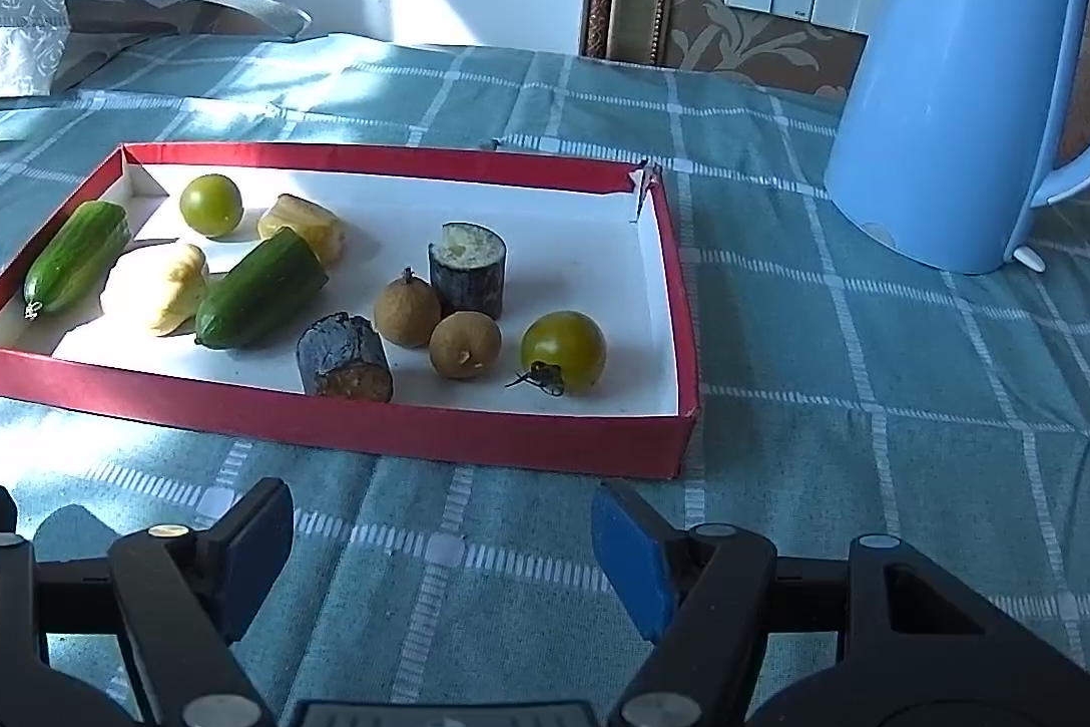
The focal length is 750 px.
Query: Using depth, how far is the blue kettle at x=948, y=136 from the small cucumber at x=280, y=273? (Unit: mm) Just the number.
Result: 388
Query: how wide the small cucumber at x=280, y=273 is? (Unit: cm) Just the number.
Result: 3
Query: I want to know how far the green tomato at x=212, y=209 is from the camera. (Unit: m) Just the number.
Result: 0.38
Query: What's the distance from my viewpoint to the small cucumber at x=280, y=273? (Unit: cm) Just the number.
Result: 33
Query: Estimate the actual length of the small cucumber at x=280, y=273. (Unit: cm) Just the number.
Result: 7
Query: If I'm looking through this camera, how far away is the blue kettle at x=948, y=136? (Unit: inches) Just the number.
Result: 14
